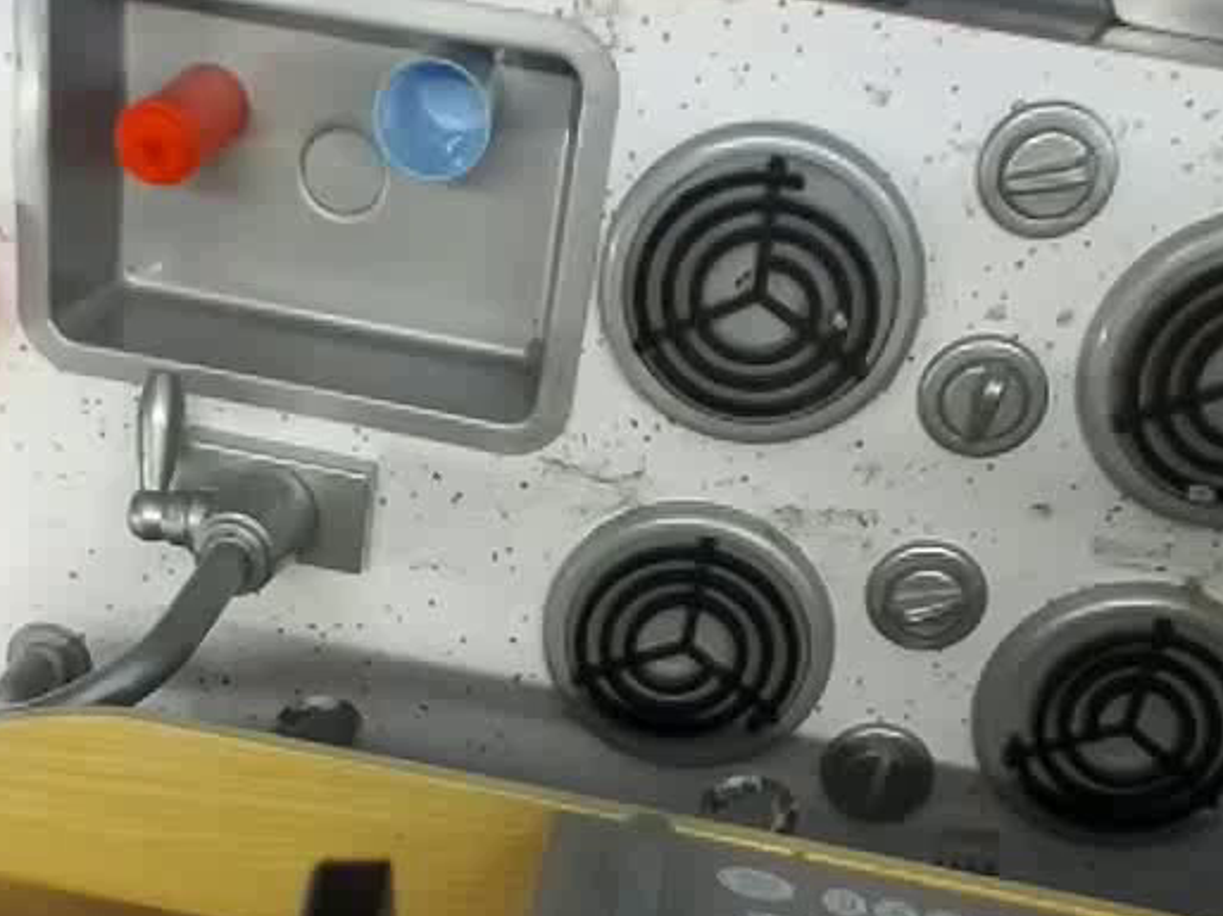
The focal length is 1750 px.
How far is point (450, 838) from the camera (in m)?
0.56
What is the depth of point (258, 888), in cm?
57.9
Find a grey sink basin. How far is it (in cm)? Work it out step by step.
Position in the image: (267, 274)
Endpoints: (20, 146), (594, 246)
Apparent span = √((594 - 20)² + (246 - 146)²) = 583 px
Real span ≈ 24.5 cm
Depth = focal length × real span / apparent span = 1750 × 24.5 / 583 = 73.5 cm
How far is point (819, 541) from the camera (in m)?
0.73
